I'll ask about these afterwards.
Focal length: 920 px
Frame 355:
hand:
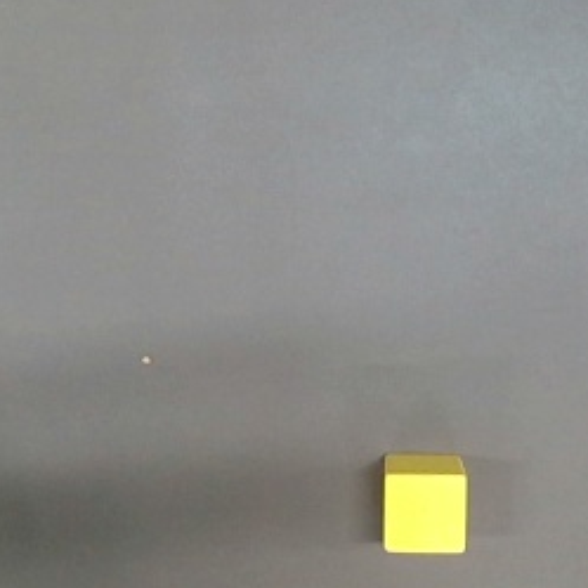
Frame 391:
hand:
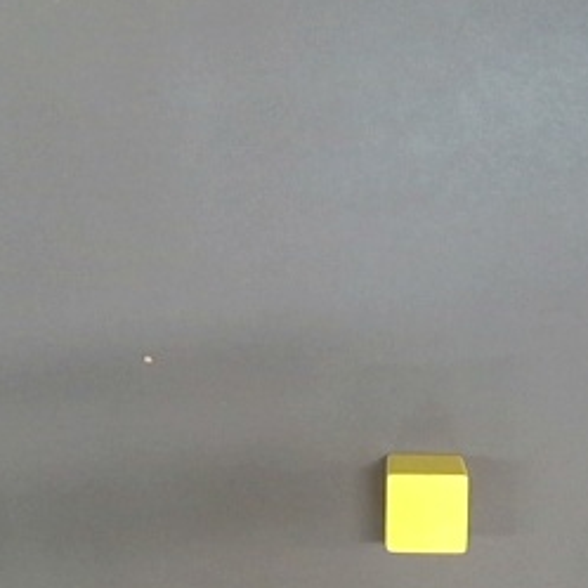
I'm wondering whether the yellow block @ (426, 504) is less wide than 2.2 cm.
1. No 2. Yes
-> 1. No
